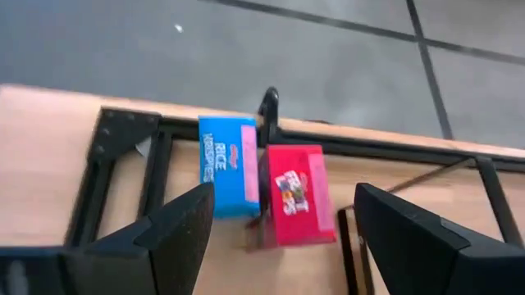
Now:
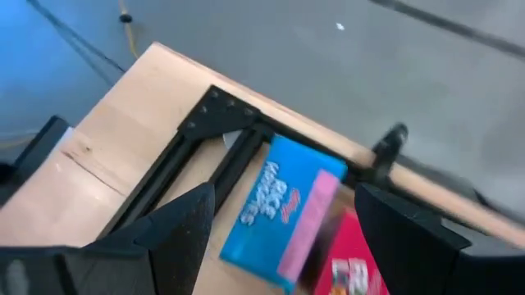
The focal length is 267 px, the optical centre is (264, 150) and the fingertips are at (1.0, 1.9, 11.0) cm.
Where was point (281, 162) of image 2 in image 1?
[213, 131]
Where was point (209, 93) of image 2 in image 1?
[105, 115]
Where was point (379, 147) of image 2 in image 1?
[263, 110]
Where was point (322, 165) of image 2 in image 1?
[242, 122]
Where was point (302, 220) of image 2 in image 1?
[245, 161]
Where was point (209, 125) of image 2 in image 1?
[118, 143]
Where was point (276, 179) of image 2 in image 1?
[215, 143]
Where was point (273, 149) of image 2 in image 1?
[202, 126]
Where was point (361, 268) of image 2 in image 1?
[292, 174]
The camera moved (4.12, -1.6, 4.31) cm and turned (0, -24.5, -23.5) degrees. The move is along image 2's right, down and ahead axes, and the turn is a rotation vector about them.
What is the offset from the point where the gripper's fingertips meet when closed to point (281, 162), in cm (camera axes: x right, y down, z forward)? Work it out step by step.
In image 1: (213, 131)
Lens distortion: small
Without the rotation = (213, 131) rotated by (0, 24.5, 23.5) degrees = (338, 135)
Parallax in x = 338 - 281 = 57 px
Pixels from centre = 338 - 264 = 74 px
Depth = (focal length × move right - pixels from centre × move ahead) / parallax = (267 × 4.12 - 74 × 4.31) / 57 = (1100.04 - 318.94) / 57 = 781.1 / 57 = 13.7 cm
Right of the camera = (x - centre x) × depth / focal length = (281 - 264) × 13.7 / 267 = 0.9 cm
Down from the camera = (y - centre y) × depth / focal length = (162 - 150) × 13.7 / 267 = 0.6 cm
Offset = (right, down, depth) - fingertips = (0.9, 0.6, 13.7) - (1.0, 1.9, 11.0) = (-0.1, -1.3, 2.7) cm
Would closing now pinch that exact spot? no
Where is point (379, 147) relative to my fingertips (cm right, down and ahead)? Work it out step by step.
In image 1: (263, 110)
Lens distortion: small
Without the rotation = (263, 110) rotated by (0, 24.5, 23.5) degrees = (400, 134)
Parallax in x = 400 - 379 = 21 px
Pixels from centre = 400 - 264 = 136 px
Depth = (focal length × move right - pixels from centre × move ahead) / parallax = (267 × 4.12 - 136 × 4.31) / 21 = (1100.04 - 586.16) / 21 = 513.88 / 21 = 24.5 cm
Right of the camera ≈ 10.7 cm
Down from the camera ≈ -0.2 cm
Offset = (right, down, depth) - fingertips = (10.7, -0.2, 24.5) - (1.0, 1.9, 11.0) = (9.7, -2.1, 13.5) cm
Would closing now pinch that exact spot? no
